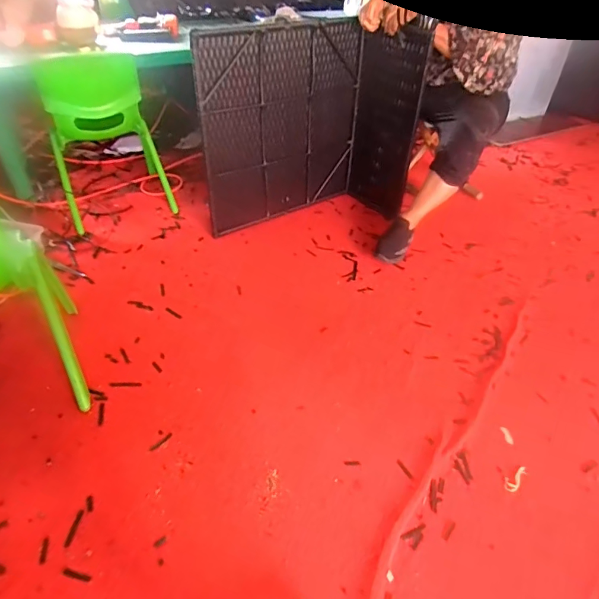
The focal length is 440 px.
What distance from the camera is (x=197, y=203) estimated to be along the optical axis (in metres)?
1.719

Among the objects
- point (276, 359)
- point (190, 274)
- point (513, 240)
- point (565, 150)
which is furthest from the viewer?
point (565, 150)

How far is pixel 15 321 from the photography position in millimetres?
1166

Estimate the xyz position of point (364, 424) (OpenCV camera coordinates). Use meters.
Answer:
(0.143, 0.275, 0.973)

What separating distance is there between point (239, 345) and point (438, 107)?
1.038m

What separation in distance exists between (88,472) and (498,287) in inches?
46.78

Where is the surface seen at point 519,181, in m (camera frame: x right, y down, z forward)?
(0.986, -0.529, 1.973)

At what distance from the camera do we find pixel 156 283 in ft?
4.385

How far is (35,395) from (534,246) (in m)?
1.561

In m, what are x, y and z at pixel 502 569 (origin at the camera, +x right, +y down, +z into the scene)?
(0.344, 0.457, 0.746)

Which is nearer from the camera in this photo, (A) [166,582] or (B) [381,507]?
(A) [166,582]

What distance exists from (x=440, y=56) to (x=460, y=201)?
1.808ft

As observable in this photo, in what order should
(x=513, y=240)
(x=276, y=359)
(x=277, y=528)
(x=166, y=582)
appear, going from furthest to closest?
1. (x=513, y=240)
2. (x=276, y=359)
3. (x=277, y=528)
4. (x=166, y=582)

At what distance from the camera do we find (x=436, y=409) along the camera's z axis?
3.290 feet

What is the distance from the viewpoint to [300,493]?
2.801 feet

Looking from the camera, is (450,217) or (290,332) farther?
(450,217)

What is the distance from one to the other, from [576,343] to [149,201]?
1513mm

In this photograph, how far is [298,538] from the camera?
0.791m

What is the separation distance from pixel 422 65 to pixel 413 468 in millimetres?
1139

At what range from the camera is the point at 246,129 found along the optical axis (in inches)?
55.08

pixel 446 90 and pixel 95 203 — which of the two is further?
pixel 95 203

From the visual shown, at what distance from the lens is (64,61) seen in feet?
4.106

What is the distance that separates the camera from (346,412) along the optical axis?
3.271ft
